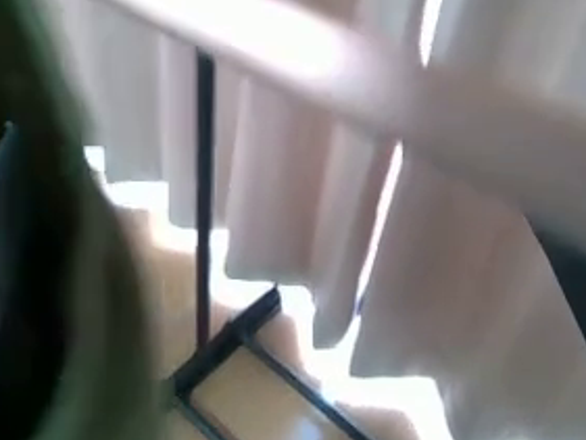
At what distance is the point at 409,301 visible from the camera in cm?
102.2

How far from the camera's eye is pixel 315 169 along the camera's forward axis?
3.168ft

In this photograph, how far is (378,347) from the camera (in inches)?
44.26

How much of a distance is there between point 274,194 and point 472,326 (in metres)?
0.35

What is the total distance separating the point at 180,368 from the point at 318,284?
26.8 cm

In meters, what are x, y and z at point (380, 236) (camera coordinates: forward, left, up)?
(0.959, -0.120, -0.023)

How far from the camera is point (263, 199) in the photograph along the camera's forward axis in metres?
1.10

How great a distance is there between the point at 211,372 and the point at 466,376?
0.40 metres

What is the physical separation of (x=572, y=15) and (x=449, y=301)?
1.504 ft

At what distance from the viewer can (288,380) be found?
3.680ft

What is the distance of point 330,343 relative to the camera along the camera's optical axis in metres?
1.17

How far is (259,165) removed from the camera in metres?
1.06

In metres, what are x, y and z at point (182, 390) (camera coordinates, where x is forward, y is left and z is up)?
(1.107, 0.180, -0.279)

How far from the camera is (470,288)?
36.35 inches

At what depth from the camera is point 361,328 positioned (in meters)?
1.12

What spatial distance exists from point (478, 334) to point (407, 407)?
19.9 centimetres

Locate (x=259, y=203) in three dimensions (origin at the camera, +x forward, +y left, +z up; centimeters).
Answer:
(111.0, 5.5, 2.7)

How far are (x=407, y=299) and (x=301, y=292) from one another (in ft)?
0.75
